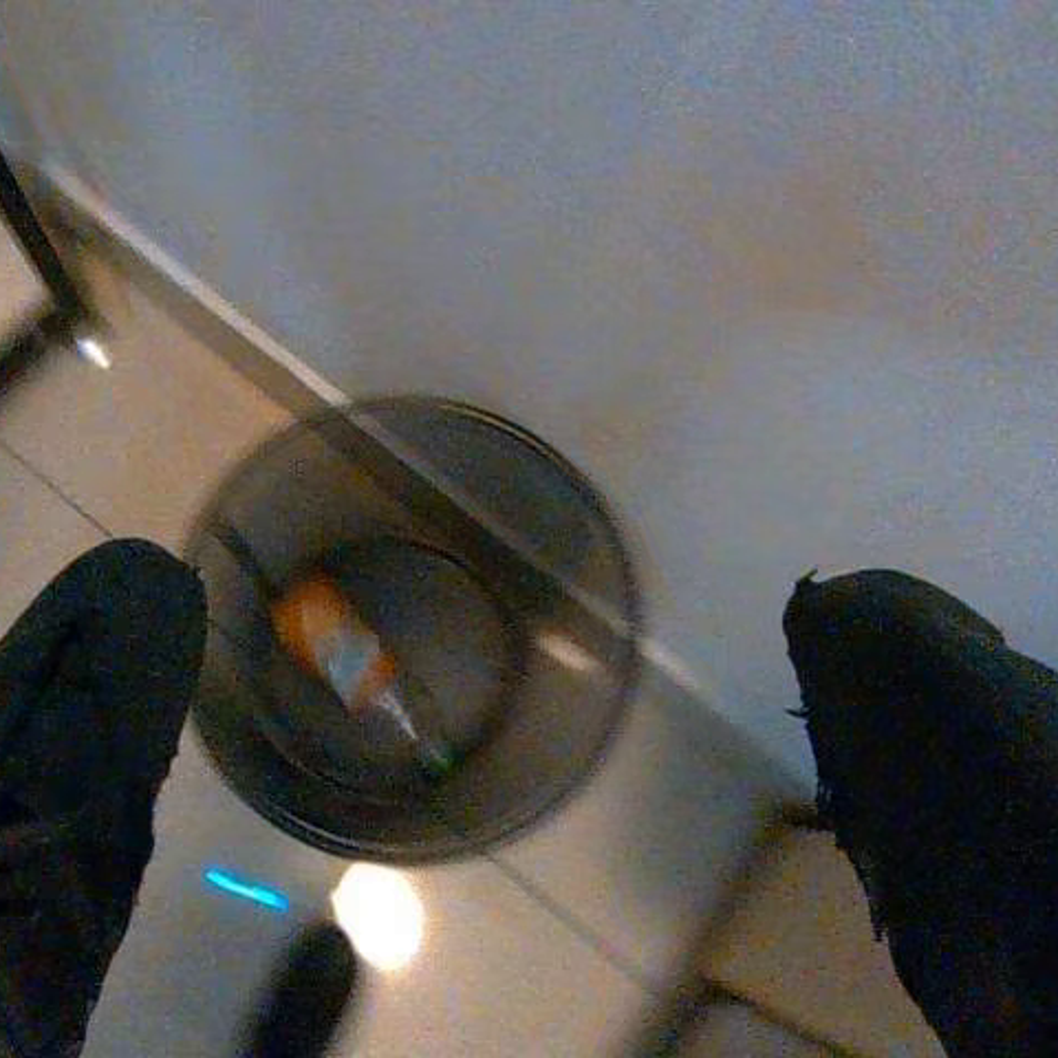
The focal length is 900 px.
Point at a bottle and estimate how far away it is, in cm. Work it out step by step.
Pixel: (320, 629)
Opposite edges: (289, 592), (442, 771)
Size in pixels = √((442 - 289)² + (771 - 592)²) = 235 px
True size ≈ 18.7 cm
Depth = focal length × true size / size in pixels = 900 × 18.7 / 235 = 71.6 cm
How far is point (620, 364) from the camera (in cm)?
40.2
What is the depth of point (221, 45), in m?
0.43
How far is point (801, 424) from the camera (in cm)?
34.8
